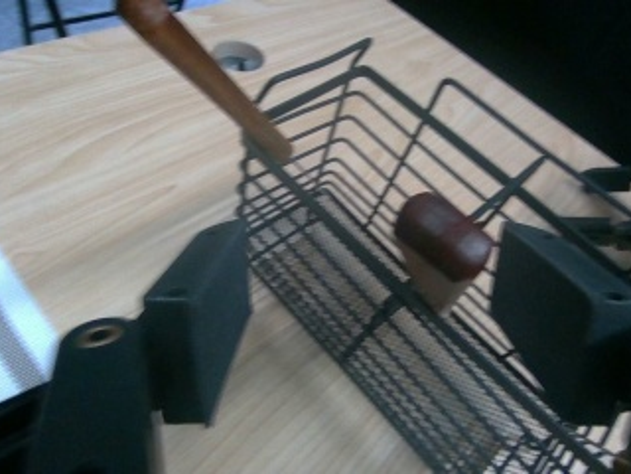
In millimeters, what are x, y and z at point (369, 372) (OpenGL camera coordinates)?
(32, -80, -251)

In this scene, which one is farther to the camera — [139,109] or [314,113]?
[314,113]

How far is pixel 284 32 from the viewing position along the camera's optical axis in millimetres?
455

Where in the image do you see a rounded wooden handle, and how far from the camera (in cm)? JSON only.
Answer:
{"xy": [442, 245], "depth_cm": 6.8}

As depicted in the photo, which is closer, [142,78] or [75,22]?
[142,78]

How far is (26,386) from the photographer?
221 millimetres

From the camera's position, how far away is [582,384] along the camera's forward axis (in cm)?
7.1

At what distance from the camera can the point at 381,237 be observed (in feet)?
1.053

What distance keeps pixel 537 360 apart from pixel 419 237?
3.9cm

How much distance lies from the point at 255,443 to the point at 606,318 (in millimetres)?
201

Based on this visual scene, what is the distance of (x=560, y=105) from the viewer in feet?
3.752

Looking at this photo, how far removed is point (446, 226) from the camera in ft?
0.223

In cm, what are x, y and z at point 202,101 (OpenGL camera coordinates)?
(-9.6, 11.5, -36.9)

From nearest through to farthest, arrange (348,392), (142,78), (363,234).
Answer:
(348,392) < (363,234) < (142,78)

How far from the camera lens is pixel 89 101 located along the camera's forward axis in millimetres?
344

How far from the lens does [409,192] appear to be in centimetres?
35.8

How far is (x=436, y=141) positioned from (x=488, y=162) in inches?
8.67

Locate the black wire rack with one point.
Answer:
(407, 293)

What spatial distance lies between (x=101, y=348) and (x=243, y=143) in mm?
133
